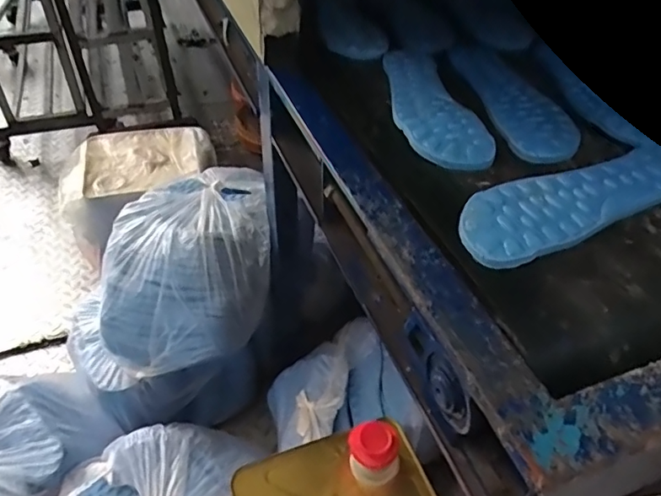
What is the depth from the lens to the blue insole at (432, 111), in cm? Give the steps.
Opposite edges: (387, 52), (481, 170)
Actual size across the view ≈ 17.0 cm
Apparent size = √((481 - 387)² + (170 - 52)²) = 151 px
Focal length ≈ 530 px
Distance from the camera = focal length × actual size / apparent size = 530 × 17.0 / 151 = 59.7 cm
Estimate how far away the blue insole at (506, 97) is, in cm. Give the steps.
Opposite edges: (453, 47), (566, 160)
Actual size across the view ≈ 18.9 cm
Apparent size = √((566 - 453)² + (160 - 47)²) = 160 px
Distance from the camera = focal length × actual size / apparent size = 530 × 18.9 / 160 = 62.6 cm
